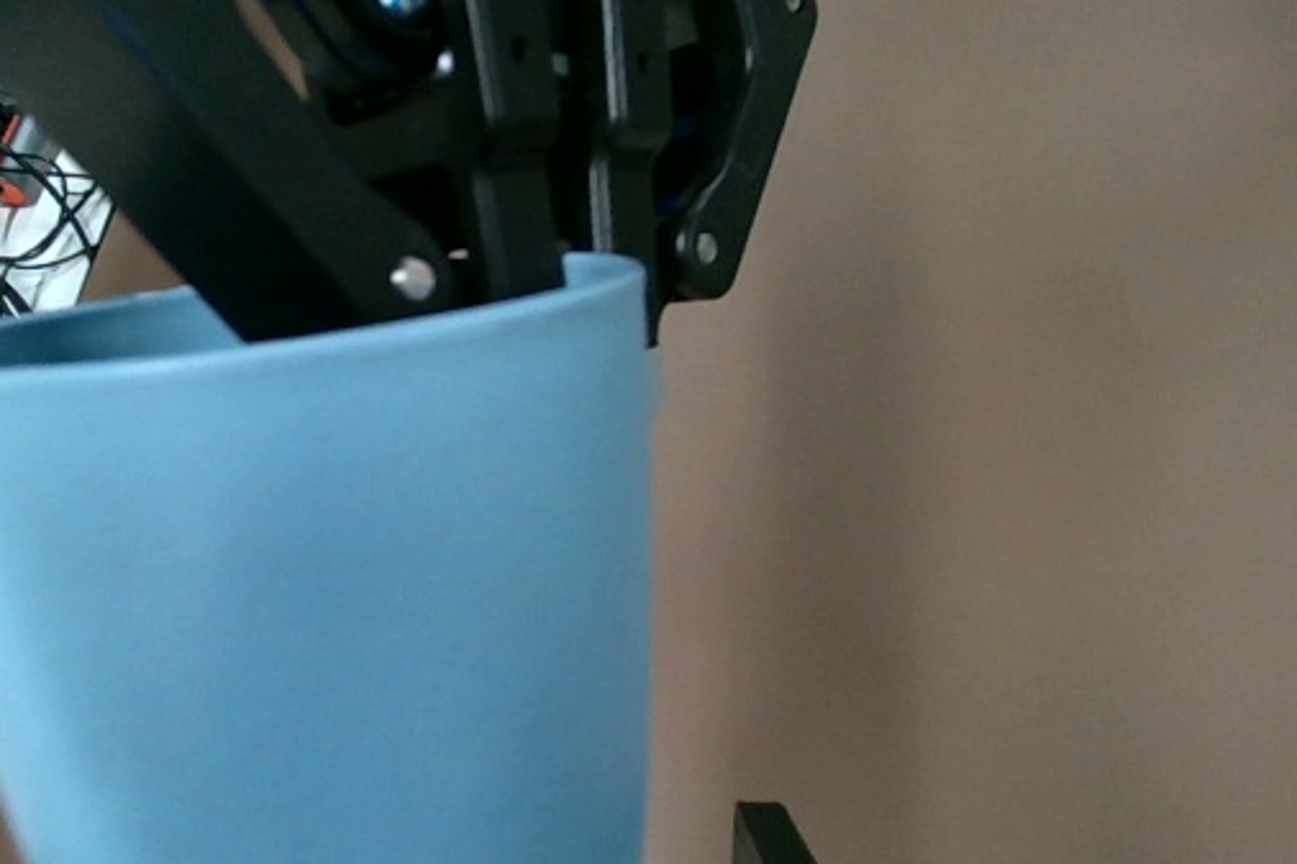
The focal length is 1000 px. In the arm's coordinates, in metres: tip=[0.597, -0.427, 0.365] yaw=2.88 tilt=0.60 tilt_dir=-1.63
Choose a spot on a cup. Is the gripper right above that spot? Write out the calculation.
Cup: at (296, 662)
Going straight down, the gripper lands at: (445, 820)
Offset right in the picture ≈ 0.002 m
Offset up in the picture ≈ 0.003 m
Picture right, in the arm's axes = (cos(yaw), sin(yaw)) = (cos(2.88), sin(2.88)) = (-0.966, 0.259)
Picture up, in the arm's axes = (-sin(yaw), cos(yaw)) = (-0.259, -0.966)
Move = offset right * picture right + offset up * picture up = 0.002 * (-0.966, 0.259) + 0.003 * (-0.259, -0.966) = (-0.003, -0.002) m
New position = tip + move = (0.597, -0.427) + (-0.003, -0.002) = (0.594, -0.429) m
Distance to move = sqrt((-0.003)^2 + (-0.002)^2) = 0.004 m
Lined up (within 0.02 m)? 0.004 < 0.02, so yes
